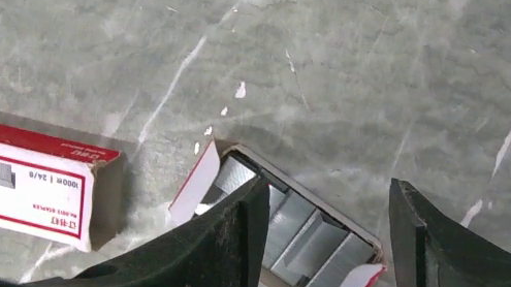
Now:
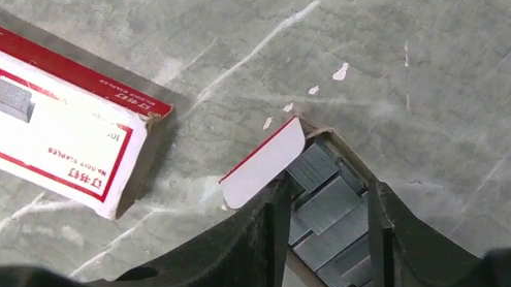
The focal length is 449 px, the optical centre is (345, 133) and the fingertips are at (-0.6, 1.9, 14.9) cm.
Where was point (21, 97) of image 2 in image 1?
[4, 170]
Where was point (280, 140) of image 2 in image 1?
[205, 162]
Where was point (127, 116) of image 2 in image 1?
[78, 166]
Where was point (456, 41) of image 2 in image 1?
[329, 37]
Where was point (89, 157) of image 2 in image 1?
[61, 205]
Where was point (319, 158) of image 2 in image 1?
[239, 169]
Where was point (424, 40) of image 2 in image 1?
[301, 44]
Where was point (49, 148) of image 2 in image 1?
[33, 204]
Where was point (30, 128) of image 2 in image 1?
[17, 192]
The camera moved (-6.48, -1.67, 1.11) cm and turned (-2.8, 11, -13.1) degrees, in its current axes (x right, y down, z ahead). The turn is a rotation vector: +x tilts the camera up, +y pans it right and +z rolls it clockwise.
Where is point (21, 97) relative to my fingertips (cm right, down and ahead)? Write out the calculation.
In image 1: (4, 170)
Lens distortion: small
Without the rotation = (4, 170) rotated by (2.8, -11, 13.1) degrees = (-154, 48)
Shift in x = -154 - 21 = -175 px
Pixels from centre = -154 - 345 = -499 px
Depth = (focal length · move right - pixels from centre · move ahead) / shift = (449 · (-6.48) - (-499) · 1.11) / (-175) = (-2909.52 - (-553.89)) / (-175) = -2355.63 / (-175) = 13.5 cm
Right of the camera ≈ -9.9 cm
Down from the camera ≈ -1.1 cm
Offset = (right, down, depth) - fingertips = (-9.9, -1.1, 13.5) - (-0.6, 1.9, 14.9) = (-9.3, -3.0, -1.4) cm
Between the fingers? no
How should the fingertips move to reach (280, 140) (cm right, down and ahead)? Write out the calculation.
In image 1: (205, 162)
Lens distortion: small
Without the rotation = (205, 162) rotated by (2.8, -11, 13.1) degrees = (103, 96)
Shift in x = 103 - 280 = -177 px
Pixels from centre = 103 - 345 = -242 px
Depth = (focal length · move right - pixels from centre · move ahead) / shift = (449 · (-6.48) - (-242) · 1.11) / (-177) = (-2909.52 - (-268.62)) / (-177) = -2640.9 / (-177) = 14.9 cm
Right of the camera = (x - centre x) · depth / focal length = (280 - 345) · 14.9 / 449 = -2.2 cm
Down from the camera = (y - centre y) · depth / focal length = (140 - 133) · 14.9 / 449 = 0.2 cm
Offset = (right, down, depth) - fingertips = (-2.2, 0.2, 14.9) - (-0.6, 1.9, 14.9) = (-1.6, -1.7, 0.0) cm
Between the fingers? maybe
